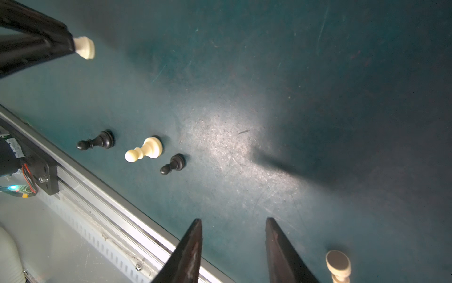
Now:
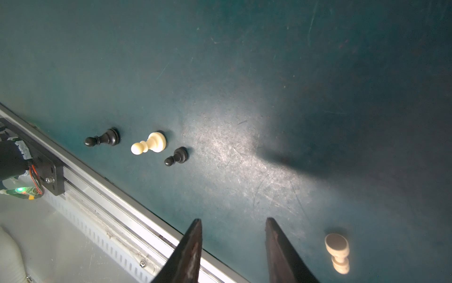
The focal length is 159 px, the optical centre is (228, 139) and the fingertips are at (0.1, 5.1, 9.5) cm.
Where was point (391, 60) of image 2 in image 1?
[407, 74]
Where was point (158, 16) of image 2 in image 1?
[154, 14]
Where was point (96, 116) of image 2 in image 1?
[90, 117]
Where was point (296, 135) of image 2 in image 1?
[300, 149]
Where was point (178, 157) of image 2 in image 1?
[175, 165]
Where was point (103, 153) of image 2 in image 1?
[97, 155]
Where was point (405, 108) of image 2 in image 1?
[418, 127]
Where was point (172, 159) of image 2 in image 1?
[168, 167]
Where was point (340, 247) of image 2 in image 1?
[341, 267]
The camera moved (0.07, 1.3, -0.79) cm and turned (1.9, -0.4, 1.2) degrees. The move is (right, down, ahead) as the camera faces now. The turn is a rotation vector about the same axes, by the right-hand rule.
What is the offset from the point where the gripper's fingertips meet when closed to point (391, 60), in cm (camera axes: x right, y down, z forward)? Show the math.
In image 1: (407, 74)
Lens distortion: small
Without the rotation = (407, 74) rotated by (-1.9, 0.4, -1.2) degrees = (406, 76)
Parallax in y = 76 - 60 = 16 px
Pixels from centre = 76 - 139 = -63 px
Depth = (focal length * move down - pixels from centre * move ahead) / parallax = (159 * 1.3 - (-63) * (-0.79)) / 16 = (206.7 - 49.77) / 16 = 156.93 / 16 = 9.8 cm
Right of the camera: about 10.1 cm
Down from the camera: about -4.6 cm
Offset = (right, down, depth) - fingertips = (10.1, -4.6, 9.8) - (0.1, 5.1, 9.5) = (10.0, -9.7, 0.3) cm
If I closed now, would that point be between the fingertips? no
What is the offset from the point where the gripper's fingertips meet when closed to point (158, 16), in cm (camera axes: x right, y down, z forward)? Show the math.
In image 1: (154, 14)
Lens distortion: small
Without the rotation = (154, 14) rotated by (-1.9, 0.4, -1.2) degrees = (155, 24)
Parallax in y = 24 - 16 = 8 px, too small to triangulate
Estimated depth: about 15.4 cm
Right of the camera: about -6.8 cm
Down from the camera: about -11.2 cm
Offset = (right, down, depth) - fingertips = (-6.8, -11.2, 15.4) - (0.1, 5.1, 9.5) = (-6.9, -16.3, 5.9) cm
If I closed now, would that point be between the fingertips? no
